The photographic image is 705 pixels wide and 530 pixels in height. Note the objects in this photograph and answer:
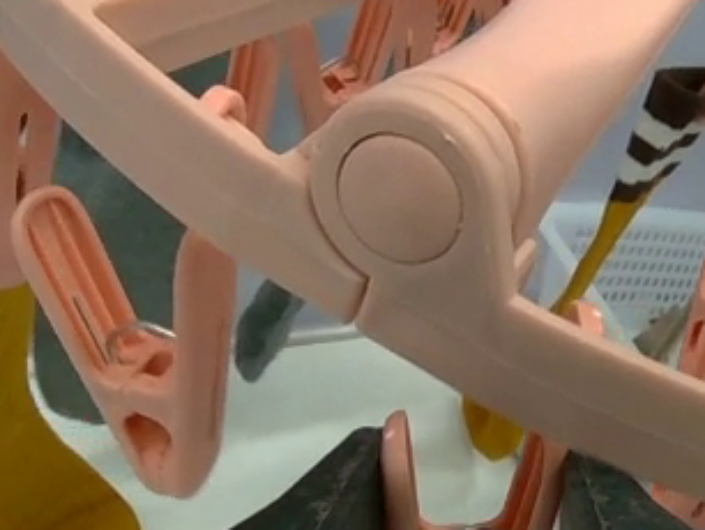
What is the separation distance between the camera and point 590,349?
0.10 m

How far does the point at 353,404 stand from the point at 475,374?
1.616 feet

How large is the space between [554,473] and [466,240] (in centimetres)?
4.1

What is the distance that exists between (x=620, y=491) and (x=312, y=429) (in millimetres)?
462

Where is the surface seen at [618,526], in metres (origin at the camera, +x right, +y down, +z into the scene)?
(0.029, 0.028, 0.093)

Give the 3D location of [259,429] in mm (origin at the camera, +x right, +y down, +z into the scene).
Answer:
(-54, 98, 546)

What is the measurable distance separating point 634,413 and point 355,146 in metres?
0.04

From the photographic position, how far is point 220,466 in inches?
20.32

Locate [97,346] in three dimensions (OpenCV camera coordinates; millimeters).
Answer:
(-38, 13, 146)

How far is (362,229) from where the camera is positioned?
0.320 feet

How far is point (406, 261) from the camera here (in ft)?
0.32

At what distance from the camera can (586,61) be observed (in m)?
0.11

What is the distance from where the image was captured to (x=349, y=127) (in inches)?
3.75

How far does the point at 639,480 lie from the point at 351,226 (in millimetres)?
48

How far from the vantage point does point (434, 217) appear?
0.310 feet

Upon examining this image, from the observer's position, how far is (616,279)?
72.2cm

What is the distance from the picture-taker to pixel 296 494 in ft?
0.37
